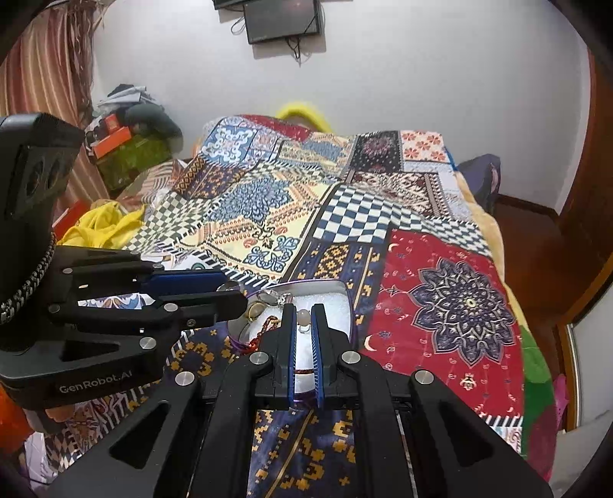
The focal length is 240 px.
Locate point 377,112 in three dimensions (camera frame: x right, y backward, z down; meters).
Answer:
(0.439, -1.094, -0.781)

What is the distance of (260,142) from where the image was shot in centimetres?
55.7

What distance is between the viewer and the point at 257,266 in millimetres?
262

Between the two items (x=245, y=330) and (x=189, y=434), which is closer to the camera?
(x=189, y=434)

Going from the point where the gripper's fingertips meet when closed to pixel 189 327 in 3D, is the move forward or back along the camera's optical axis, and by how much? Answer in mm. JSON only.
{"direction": "back", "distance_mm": 24}

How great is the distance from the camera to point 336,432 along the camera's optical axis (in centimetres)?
12.2

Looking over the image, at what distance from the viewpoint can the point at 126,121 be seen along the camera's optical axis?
3.493ft

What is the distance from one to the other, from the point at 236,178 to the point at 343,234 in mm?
327

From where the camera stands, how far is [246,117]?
63.2 cm

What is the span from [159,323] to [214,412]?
2.13 inches

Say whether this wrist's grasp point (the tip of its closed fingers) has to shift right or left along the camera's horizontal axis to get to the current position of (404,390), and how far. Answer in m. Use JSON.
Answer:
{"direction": "right", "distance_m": 0.034}

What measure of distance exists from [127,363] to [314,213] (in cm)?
26.7

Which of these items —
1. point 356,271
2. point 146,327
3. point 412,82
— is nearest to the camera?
point 146,327

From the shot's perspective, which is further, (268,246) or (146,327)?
(268,246)

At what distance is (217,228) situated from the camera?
1.022 ft

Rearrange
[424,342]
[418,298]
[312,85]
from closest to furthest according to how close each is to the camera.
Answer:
1. [424,342]
2. [418,298]
3. [312,85]

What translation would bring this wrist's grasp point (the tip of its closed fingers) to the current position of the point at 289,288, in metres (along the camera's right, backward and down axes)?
(-0.009, -0.067, -0.007)

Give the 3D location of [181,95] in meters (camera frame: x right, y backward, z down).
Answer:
(-0.802, -1.214, -1.088)

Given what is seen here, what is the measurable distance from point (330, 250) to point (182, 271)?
0.162m

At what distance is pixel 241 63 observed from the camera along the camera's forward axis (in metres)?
1.024

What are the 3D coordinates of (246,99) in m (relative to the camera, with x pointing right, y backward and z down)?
(-0.319, -1.201, -0.939)

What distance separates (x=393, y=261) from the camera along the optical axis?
22.7 cm

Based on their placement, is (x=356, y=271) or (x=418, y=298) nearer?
(x=418, y=298)

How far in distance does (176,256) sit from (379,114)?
1284 millimetres

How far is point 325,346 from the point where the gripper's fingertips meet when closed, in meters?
0.045

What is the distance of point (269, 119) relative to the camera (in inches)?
26.55
